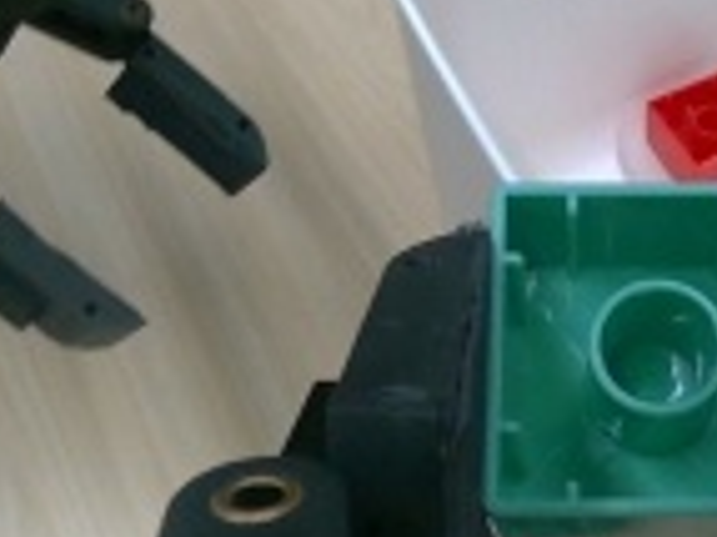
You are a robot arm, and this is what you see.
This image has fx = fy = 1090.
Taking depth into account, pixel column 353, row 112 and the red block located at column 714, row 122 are 12.6 centimetres apart.
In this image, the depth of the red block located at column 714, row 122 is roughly 33.5 centimetres.
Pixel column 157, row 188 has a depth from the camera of 38.4 centimetres.
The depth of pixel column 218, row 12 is 41.9 centimetres.
